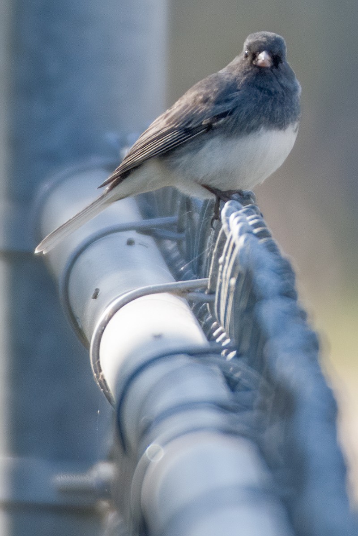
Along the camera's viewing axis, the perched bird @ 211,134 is 50.6 cm out.
